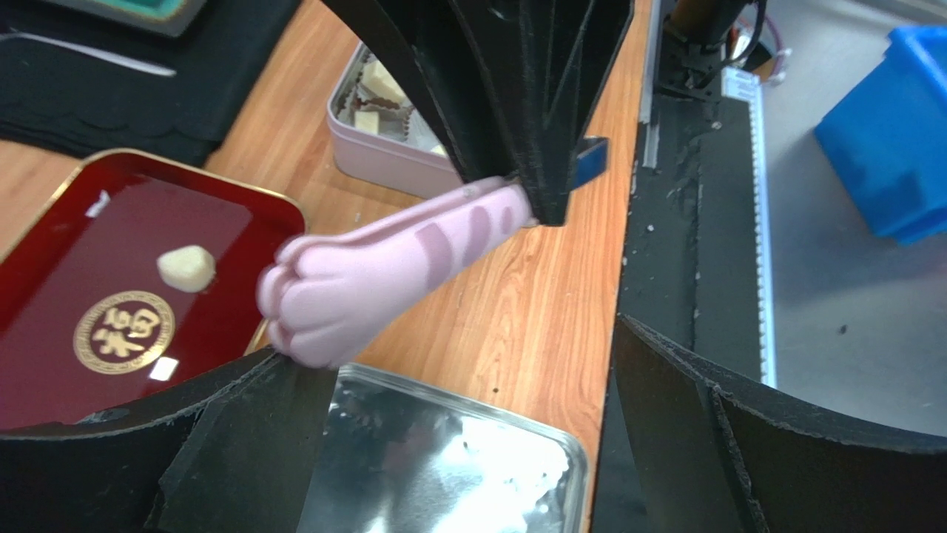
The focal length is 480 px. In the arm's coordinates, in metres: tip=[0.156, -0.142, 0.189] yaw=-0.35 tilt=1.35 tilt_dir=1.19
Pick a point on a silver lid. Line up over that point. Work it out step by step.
Silver lid: pixel (445, 466)
Spot straight below the gripper: (443, 427)
Gap right in the image ≈ 0.003 m
Gap up in the image ≈ -0.023 m
Image right, in the arm's axes = (cos(yaw), sin(yaw)) = (cos(-0.35), sin(-0.35)) = (0.939, -0.343)
Image up, in the arm's axes = (-sin(yaw), cos(yaw)) = (0.343, 0.939)
Move = gap right · image right + gap up · image up = 0.003 · (0.939, -0.343) + (-0.023) · (0.343, 0.939) = (-0.005, -0.023) m
Goal = tip + move = (0.156, -0.142) + (-0.005, -0.023) = (0.151, -0.165) m
Length of the move = √((-0.005)² + (-0.023)²) = 0.024 m
Already lined up (within 0.02 m)? 0.024 ≥ 0.02, so no
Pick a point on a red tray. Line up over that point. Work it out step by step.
Red tray: pixel (223, 217)
Spot straight below the gripper: (443, 427)
Gap right in the image ≈ -0.168 m
Gap up in the image ≈ 0.142 m
Image right, in the arm's axes = (cos(yaw), sin(yaw)) = (cos(-0.35), sin(-0.35)) = (0.939, -0.343)
Image up, in the arm's axes = (-sin(yaw), cos(yaw)) = (0.343, 0.939)
Move = gap right · image right + gap up · image up = -0.168 · (0.939, -0.343) + 0.142 · (0.343, 0.939) = (-0.109, 0.191) m
Goal = tip + move = (0.156, -0.142) + (-0.109, 0.191) = (0.047, 0.049) m
Length of the move = √((-0.109)² + 0.191²) = 0.220 m
Already lined up (within 0.02 m)? 0.220 ≥ 0.02, so no
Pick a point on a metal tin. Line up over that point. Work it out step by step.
Metal tin: pixel (390, 167)
Spot straight below the gripper: (443, 427)
Gap right in the image ≈ -0.050 m
Gap up in the image ≈ 0.183 m
Image right, in the arm's axes = (cos(yaw), sin(yaw)) = (cos(-0.35), sin(-0.35)) = (0.939, -0.343)
Image up, in the arm's axes = (-sin(yaw), cos(yaw)) = (0.343, 0.939)
Move = gap right · image right + gap up · image up = -0.050 · (0.939, -0.343) + 0.183 · (0.343, 0.939) = (0.016, 0.189) m
Goal = tip + move = (0.156, -0.142) + (0.016, 0.189) = (0.172, 0.047) m
Length of the move = √(0.016² + 0.189²) = 0.190 m
Already lined up (within 0.02 m)? 0.190 ≥ 0.02, so no
